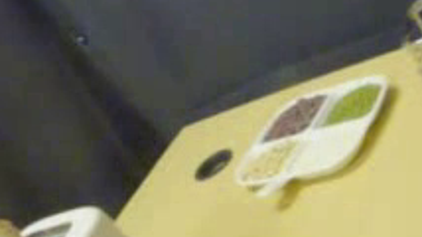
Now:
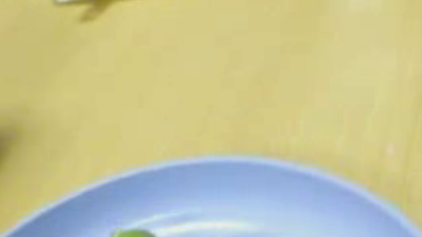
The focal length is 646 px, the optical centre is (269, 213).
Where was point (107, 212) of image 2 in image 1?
out of view
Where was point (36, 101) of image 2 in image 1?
out of view
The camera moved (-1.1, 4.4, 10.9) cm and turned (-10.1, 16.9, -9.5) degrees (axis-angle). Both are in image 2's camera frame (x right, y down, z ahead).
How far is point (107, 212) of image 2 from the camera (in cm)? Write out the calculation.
In image 1: out of view, so can't triangulate
Depth by eye ~ 26.2 cm
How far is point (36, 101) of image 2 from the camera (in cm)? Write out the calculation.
In image 1: out of view, so can't triangulate
Depth by eye ~ 41.4 cm
